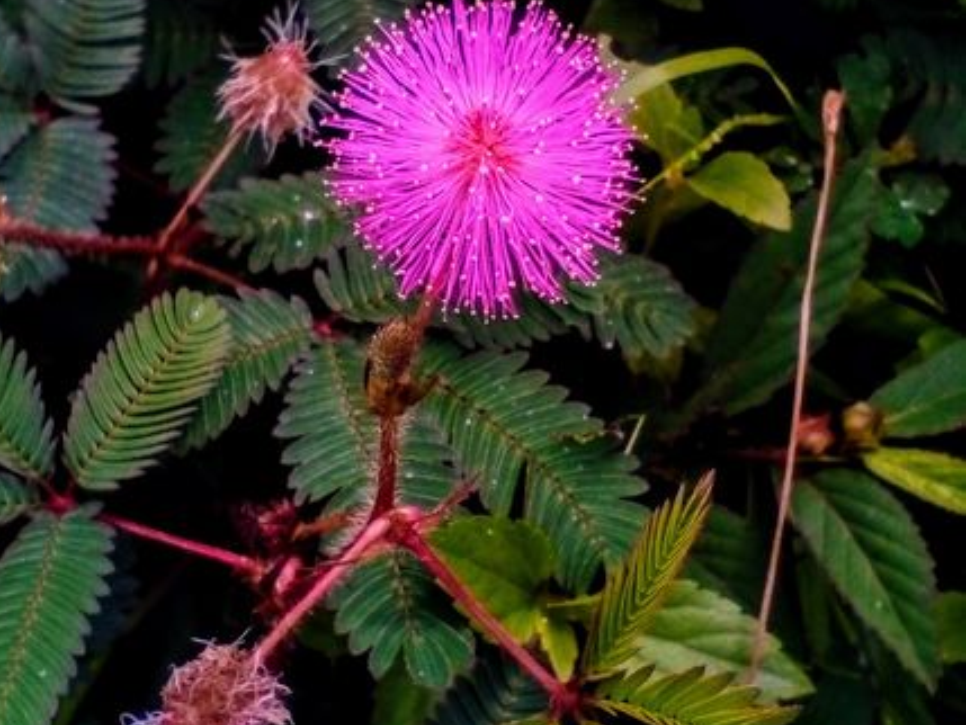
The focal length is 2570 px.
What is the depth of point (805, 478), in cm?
20.1
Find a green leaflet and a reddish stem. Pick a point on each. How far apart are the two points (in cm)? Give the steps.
Green leaflet: pixel (21, 649), depth: about 17.4 cm
Reddish stem: pixel (485, 618), depth: about 17.2 cm
Gap across the image: about 3.2 cm
Depth gap = 17.4 - 17.2 = 0.2 cm
Distance = sqrt(gap across the image^2 + depth gap^2) = sqrt(3.2^2 + 0.2^2) = 3.2 cm
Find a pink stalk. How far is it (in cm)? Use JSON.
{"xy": [181, 543], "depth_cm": 18.0}
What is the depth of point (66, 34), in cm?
20.2
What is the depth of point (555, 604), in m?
0.184
